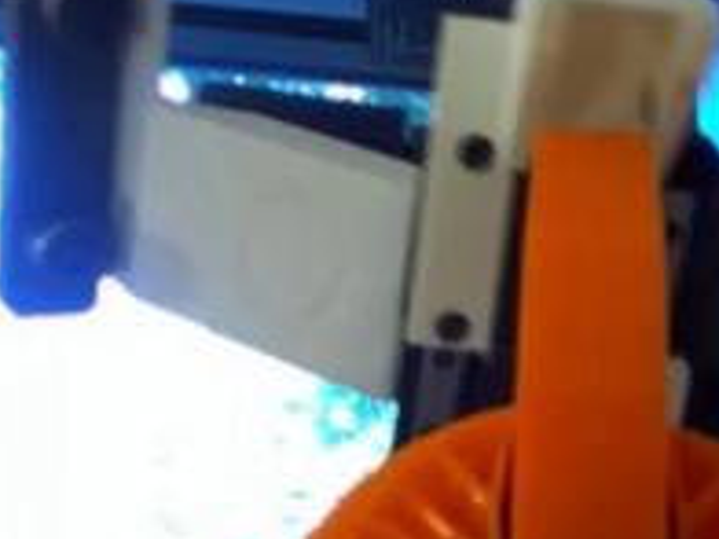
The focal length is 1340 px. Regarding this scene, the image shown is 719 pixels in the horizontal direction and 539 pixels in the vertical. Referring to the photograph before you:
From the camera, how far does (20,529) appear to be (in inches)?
101.21

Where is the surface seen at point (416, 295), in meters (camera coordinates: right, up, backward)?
(0.013, -0.006, -0.306)

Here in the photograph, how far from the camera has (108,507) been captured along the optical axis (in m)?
2.590

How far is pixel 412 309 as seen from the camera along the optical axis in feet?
1.017

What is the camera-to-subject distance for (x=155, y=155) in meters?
0.358

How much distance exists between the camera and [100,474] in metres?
2.621

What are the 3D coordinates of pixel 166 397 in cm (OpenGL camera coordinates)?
(-36.8, -25.3, -269.3)

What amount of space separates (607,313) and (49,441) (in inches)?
102.14

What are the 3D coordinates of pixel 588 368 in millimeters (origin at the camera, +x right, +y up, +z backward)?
(25, -11, -147)

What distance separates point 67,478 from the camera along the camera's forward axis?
2618mm

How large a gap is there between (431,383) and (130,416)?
95.20 inches

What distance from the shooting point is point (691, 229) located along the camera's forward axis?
37.3 cm

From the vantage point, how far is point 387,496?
153mm

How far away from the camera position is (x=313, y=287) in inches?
13.33

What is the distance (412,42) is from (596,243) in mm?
2124

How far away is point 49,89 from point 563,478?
246mm
